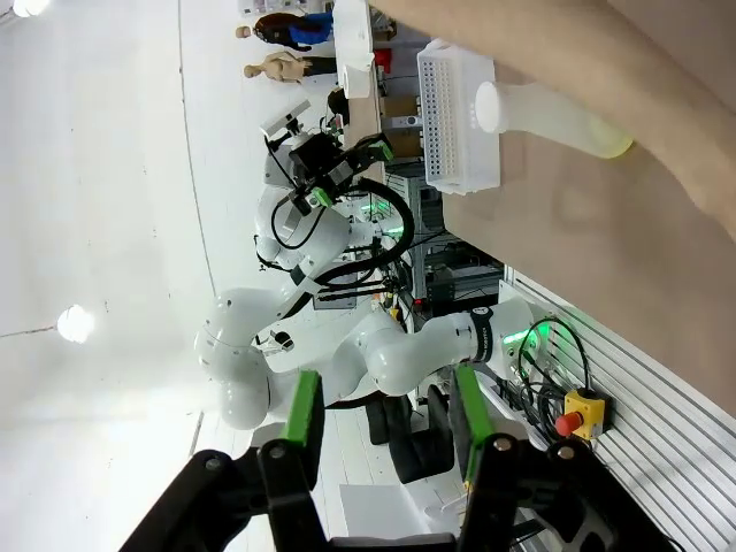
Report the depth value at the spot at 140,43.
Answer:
340 cm
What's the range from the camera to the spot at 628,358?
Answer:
60 cm
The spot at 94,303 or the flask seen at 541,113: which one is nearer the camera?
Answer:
the flask seen at 541,113
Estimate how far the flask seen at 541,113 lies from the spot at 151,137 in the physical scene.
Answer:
436 cm
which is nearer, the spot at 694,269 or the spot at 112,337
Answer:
the spot at 694,269
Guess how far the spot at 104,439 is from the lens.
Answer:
292 cm
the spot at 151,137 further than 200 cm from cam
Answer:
yes
